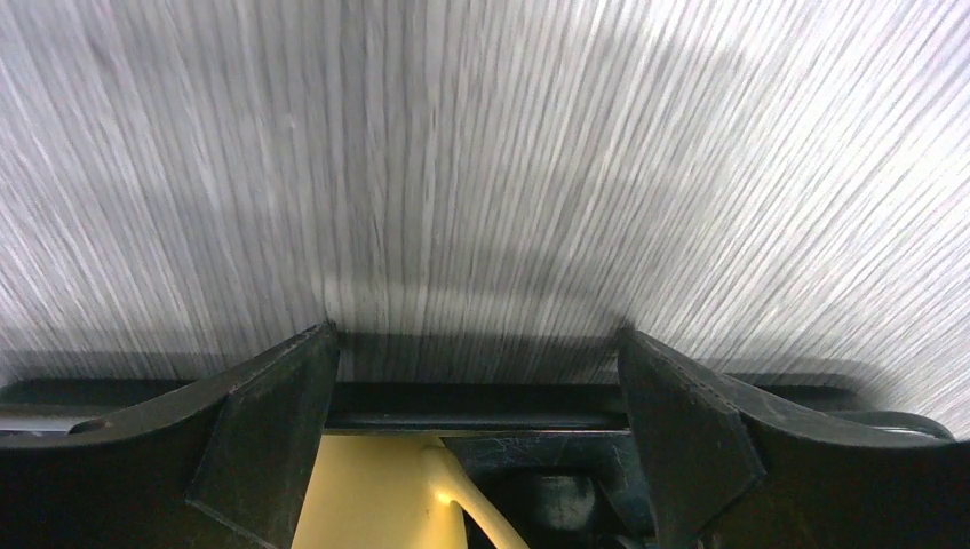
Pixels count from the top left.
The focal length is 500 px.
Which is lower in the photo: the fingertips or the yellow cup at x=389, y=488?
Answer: the yellow cup at x=389, y=488
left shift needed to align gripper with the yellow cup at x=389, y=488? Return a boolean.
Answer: true
